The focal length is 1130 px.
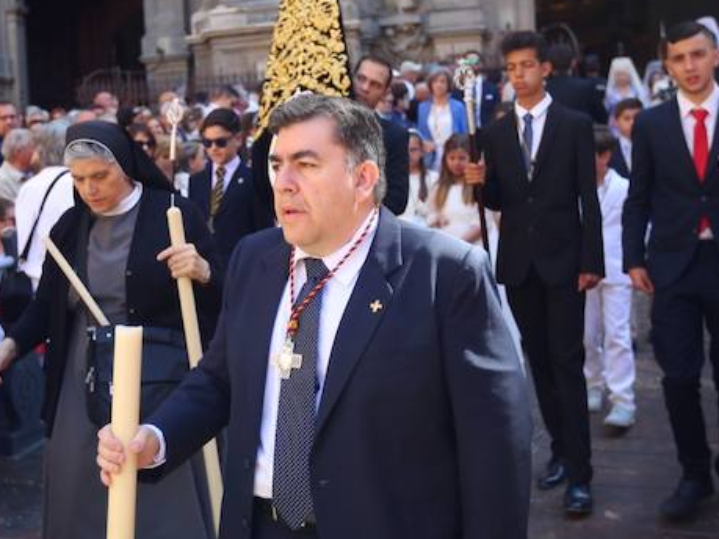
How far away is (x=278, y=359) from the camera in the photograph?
2.65m

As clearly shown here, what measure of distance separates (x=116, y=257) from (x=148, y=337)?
12.2 inches

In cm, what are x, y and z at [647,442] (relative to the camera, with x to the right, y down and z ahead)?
(164, 99, 674)

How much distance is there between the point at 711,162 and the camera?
17.3ft

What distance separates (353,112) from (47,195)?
2.66 meters

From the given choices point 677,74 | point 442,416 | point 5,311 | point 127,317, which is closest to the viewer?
point 442,416

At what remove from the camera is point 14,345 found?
4.04 meters

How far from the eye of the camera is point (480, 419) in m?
2.50

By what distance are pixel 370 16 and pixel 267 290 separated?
17.6 metres

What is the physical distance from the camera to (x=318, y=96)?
2.67 m

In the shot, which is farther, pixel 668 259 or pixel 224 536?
pixel 668 259

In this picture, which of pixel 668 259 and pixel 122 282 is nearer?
pixel 122 282

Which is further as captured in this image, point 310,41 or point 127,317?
point 310,41

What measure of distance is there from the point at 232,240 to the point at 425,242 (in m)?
3.20

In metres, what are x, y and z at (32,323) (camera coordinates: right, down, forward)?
(-1.23, 0.20, 4.13)

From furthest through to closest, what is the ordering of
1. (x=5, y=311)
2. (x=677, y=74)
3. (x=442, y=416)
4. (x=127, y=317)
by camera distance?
(x=5, y=311) → (x=677, y=74) → (x=127, y=317) → (x=442, y=416)

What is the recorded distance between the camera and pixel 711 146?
5280mm

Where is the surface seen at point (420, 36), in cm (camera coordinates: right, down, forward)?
(106, -408, 1982)

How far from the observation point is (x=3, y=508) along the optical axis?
596cm

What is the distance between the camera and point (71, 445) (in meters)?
4.02

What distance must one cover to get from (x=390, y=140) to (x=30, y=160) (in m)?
4.16

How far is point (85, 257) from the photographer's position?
4.06 m

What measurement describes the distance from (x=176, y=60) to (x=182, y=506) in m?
17.5
